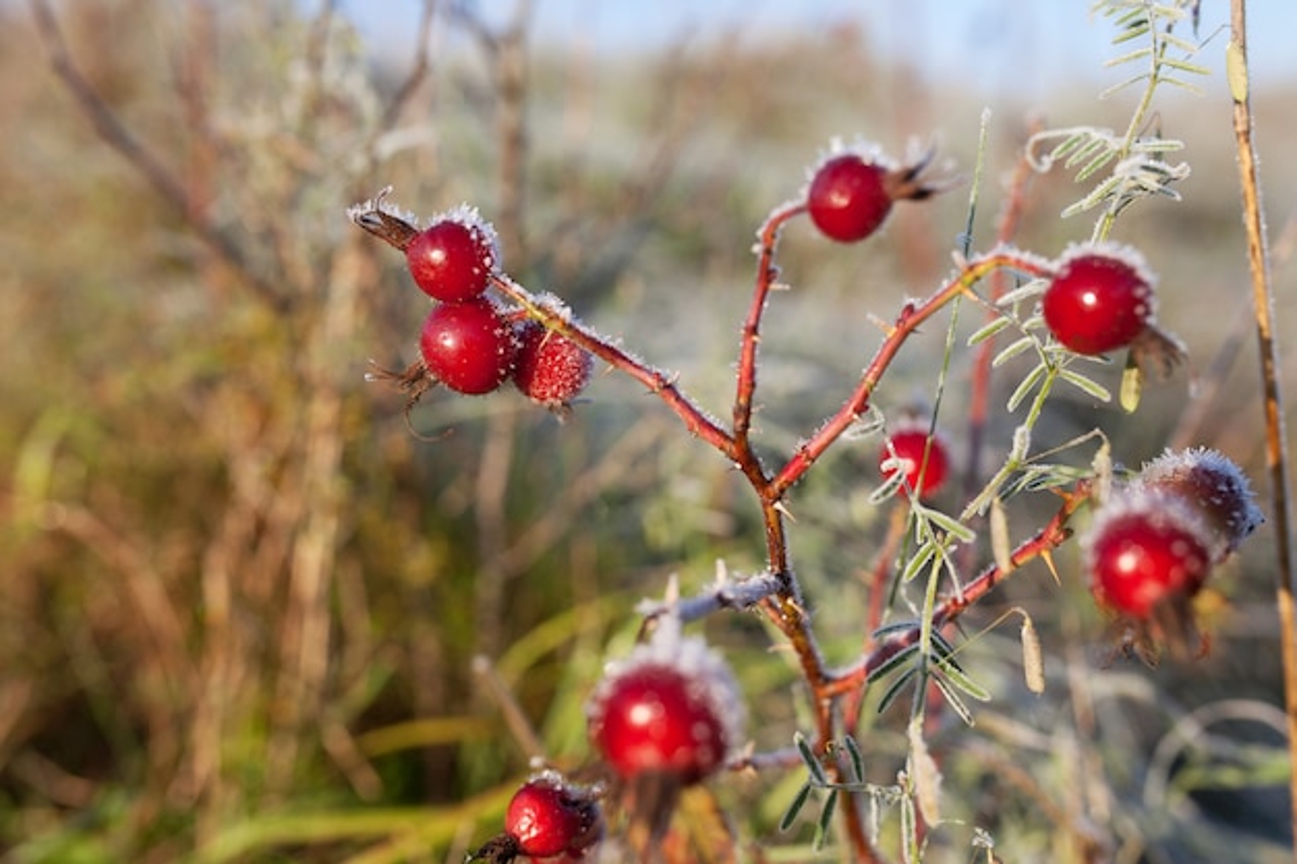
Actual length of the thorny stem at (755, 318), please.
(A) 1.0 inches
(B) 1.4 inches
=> A
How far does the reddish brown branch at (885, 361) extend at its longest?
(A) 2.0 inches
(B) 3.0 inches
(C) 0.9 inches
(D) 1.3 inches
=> D
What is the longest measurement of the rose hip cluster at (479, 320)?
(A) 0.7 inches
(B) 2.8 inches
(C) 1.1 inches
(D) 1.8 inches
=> C
